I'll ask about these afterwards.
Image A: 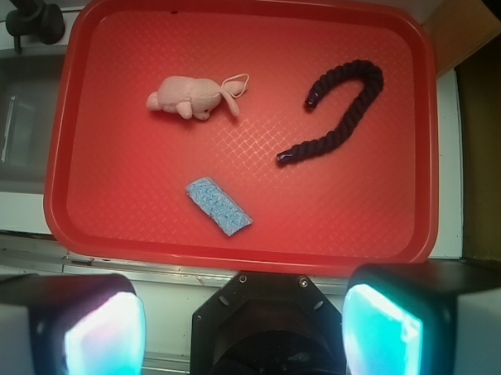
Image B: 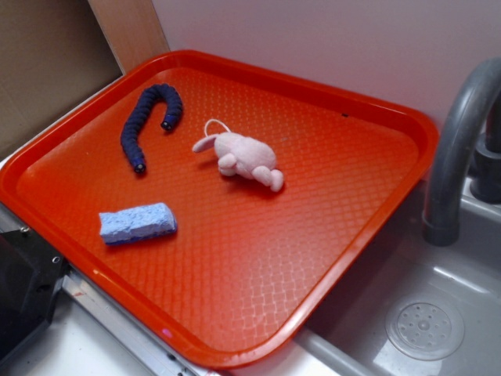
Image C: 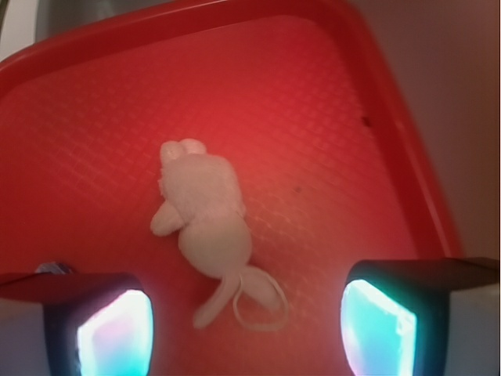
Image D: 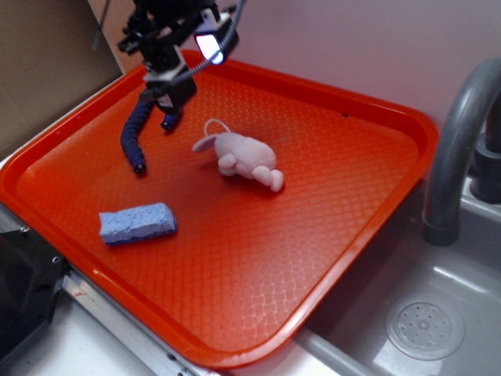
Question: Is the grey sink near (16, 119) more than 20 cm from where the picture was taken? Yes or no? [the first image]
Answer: Yes

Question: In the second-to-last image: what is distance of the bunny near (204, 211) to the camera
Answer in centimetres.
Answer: 12.2 cm, roughly.

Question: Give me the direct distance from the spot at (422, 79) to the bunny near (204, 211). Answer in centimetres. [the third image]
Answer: approx 18.6 cm

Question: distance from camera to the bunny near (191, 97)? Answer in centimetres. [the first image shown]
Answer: Roughly 26.5 cm.

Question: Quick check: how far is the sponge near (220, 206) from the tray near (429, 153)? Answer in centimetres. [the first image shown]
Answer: I get 22.8 cm.

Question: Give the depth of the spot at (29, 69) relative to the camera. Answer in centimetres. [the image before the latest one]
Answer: It's roughly 17.5 cm from the lens.

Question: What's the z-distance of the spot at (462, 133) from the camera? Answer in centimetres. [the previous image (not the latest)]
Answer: 17.1 cm, roughly.

